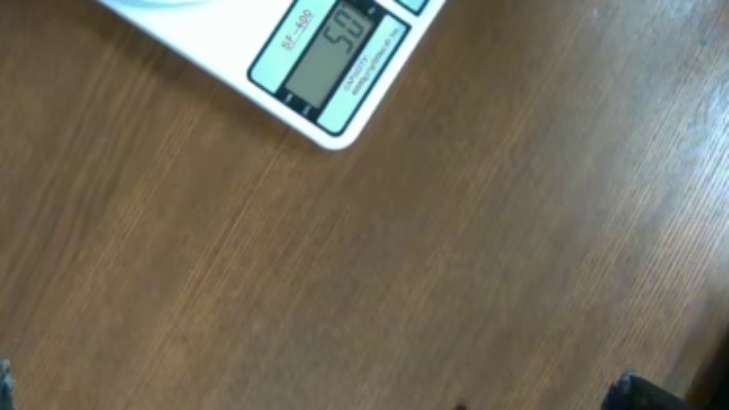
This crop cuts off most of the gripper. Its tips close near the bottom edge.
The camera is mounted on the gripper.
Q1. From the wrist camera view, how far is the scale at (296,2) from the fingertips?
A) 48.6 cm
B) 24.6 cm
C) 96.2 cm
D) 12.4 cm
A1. B)

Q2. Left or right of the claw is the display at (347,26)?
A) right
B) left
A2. A)

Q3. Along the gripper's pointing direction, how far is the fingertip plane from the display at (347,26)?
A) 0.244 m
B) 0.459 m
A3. A)

